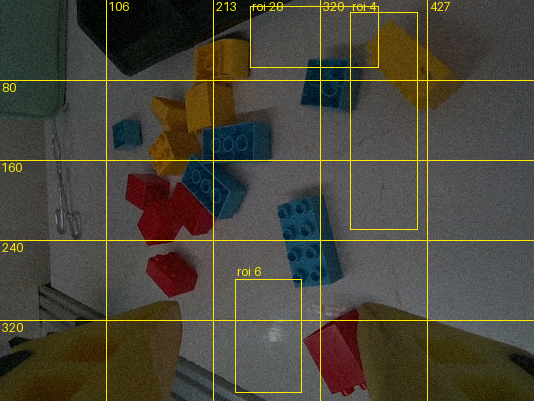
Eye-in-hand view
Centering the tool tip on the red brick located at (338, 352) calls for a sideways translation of 45 millimetres to the right.
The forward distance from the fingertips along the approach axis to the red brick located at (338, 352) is 76 millimetres.
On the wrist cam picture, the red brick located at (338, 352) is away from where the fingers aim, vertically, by 110 millimetres down.
